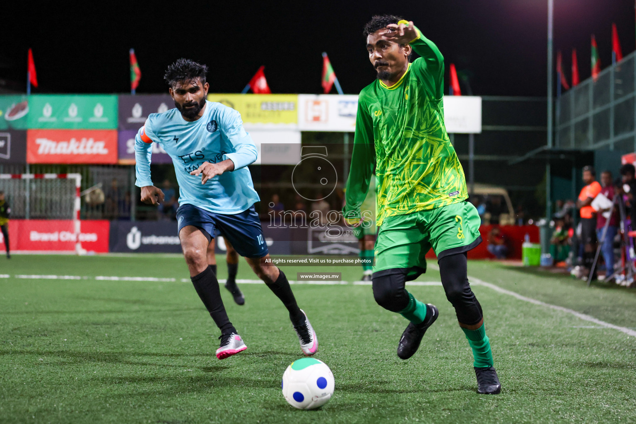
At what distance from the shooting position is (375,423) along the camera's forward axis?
9.16 feet

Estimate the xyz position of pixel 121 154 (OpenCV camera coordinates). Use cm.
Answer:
(-696, -203, 2066)

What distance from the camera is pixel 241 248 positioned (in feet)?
14.5

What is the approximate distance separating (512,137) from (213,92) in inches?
541

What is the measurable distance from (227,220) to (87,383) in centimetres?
148

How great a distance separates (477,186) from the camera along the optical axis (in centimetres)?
2575

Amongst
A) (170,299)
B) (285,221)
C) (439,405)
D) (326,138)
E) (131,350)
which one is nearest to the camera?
(439,405)

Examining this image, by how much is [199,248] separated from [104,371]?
101 cm

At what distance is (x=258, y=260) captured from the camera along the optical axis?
14.6ft

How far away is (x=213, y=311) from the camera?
414cm

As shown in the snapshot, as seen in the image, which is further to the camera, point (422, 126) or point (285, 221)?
point (285, 221)

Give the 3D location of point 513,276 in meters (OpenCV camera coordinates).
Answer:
(3.97, 1.31, 11.85)

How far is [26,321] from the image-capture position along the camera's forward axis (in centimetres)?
569

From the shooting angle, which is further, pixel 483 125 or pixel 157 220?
pixel 483 125

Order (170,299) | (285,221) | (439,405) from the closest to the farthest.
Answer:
(439,405) → (170,299) → (285,221)

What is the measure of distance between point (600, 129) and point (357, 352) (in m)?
18.5

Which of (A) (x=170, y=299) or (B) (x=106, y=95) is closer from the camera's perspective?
(A) (x=170, y=299)

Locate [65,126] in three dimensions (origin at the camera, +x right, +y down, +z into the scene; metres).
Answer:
(-9.03, -3.05, 20.88)

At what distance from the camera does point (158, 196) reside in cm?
452

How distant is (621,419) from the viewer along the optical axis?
2.85 meters

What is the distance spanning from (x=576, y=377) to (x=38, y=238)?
1824 cm

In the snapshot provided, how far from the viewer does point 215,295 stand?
13.8 feet

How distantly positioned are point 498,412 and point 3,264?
13.3m
